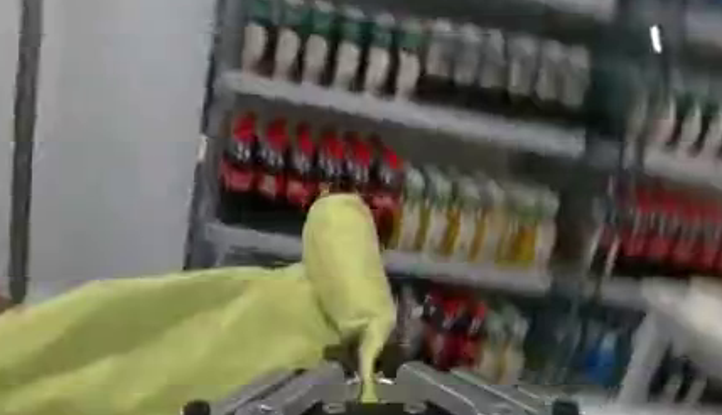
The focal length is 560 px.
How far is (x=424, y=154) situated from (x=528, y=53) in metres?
0.435

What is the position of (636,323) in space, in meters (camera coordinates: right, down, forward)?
(0.775, 0.327, 1.603)

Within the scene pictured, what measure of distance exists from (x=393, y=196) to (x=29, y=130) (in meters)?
1.247

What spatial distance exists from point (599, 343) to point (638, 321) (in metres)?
0.143

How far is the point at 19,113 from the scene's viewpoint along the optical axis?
1750mm

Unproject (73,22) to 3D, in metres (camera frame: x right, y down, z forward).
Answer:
(-0.920, -0.590, 1.729)

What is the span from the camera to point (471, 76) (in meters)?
1.384

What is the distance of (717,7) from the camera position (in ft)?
4.884

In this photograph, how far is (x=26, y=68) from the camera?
5.660 ft

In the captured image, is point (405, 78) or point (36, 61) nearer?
point (405, 78)

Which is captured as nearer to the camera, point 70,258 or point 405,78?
point 405,78

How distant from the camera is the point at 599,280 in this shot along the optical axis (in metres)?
1.398

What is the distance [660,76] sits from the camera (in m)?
1.290

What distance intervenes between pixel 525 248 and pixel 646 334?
1.126ft

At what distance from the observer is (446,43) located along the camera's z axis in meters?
1.363

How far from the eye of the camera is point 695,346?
118.2 centimetres

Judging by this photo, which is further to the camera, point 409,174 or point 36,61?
point 36,61
